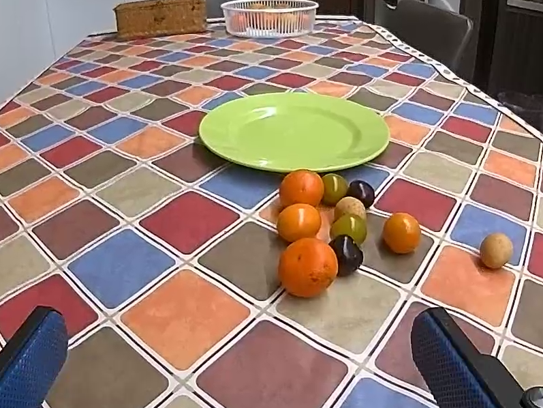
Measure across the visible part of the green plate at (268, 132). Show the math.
Physical span ≈ 21.8 cm
Opposite edges: (199, 132), (388, 132)
Apparent span = 388 − 199 = 189 px
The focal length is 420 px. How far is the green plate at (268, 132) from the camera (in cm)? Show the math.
Distance = focal length × physical span / apparent span = 420 × 21.8 / 189 = 48.4 cm
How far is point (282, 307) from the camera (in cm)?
27.5
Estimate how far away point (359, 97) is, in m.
0.614
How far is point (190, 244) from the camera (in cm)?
33.5
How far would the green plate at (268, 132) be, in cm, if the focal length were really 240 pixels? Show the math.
Distance = focal length × physical span / apparent span = 240 × 21.8 / 189 = 27.7 cm
